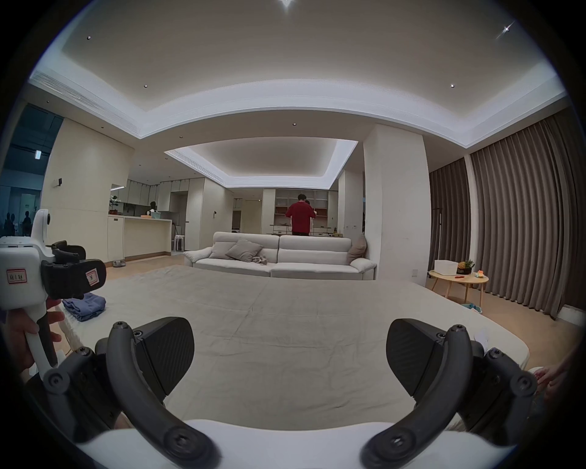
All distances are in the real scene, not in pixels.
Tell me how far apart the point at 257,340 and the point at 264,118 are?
250.2 cm

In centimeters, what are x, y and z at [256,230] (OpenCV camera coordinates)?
(-160.5, -16.3, 741.1)

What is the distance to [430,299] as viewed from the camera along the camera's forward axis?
0.725 meters

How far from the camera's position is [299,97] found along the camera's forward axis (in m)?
1.825

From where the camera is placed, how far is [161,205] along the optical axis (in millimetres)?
4773

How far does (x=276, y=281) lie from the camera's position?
1147 millimetres

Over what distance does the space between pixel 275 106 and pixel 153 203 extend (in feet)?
16.107

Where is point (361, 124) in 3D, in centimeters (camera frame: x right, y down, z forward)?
(96.8, -155.0, 200.3)

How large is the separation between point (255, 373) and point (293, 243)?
94.45 inches

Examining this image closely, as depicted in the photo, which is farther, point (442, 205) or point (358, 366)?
point (442, 205)

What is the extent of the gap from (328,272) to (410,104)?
284.4 centimetres

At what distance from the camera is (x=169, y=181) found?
474.7 centimetres

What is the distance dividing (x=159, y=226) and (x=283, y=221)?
411.5 cm

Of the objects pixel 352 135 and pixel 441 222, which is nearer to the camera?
pixel 352 135

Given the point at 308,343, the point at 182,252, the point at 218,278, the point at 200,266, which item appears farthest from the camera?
the point at 182,252

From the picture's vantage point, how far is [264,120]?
2.086 metres

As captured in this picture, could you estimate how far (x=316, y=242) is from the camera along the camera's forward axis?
8.831ft

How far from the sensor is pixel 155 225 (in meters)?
3.406

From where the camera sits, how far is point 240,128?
7.471 ft

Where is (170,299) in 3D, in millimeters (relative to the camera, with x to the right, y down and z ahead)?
(-575, 304, 646)

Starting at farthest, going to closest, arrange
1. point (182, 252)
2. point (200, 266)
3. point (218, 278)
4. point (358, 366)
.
point (182, 252), point (200, 266), point (218, 278), point (358, 366)

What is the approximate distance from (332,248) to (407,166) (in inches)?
64.95

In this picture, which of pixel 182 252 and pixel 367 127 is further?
pixel 182 252
